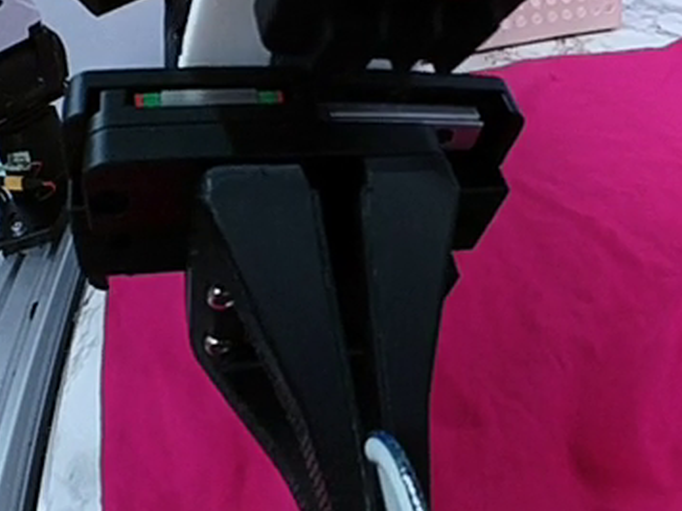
Question: The spot at pixel (x=520, y=506) or the spot at pixel (x=244, y=444): which one is farther away from the camera?
Answer: the spot at pixel (x=244, y=444)

Question: closest to cam between the spot at pixel (x=347, y=31) and the spot at pixel (x=148, y=339)?
Answer: the spot at pixel (x=347, y=31)

Question: How far is the spot at pixel (x=179, y=44) from me, looking through this camera, in mm?
Answer: around 163 millimeters

Question: How far back from the lens is the spot at pixel (x=596, y=115), in mm?
Answer: around 395 millimeters

Question: how far away is the spot at pixel (x=4, y=506) from the camera in this shot
Give it in mm.
Answer: around 257 millimeters

Question: How far is the spot at pixel (x=148, y=339) to the spot at pixel (x=4, y=506), in mm?
Answer: around 106 millimeters

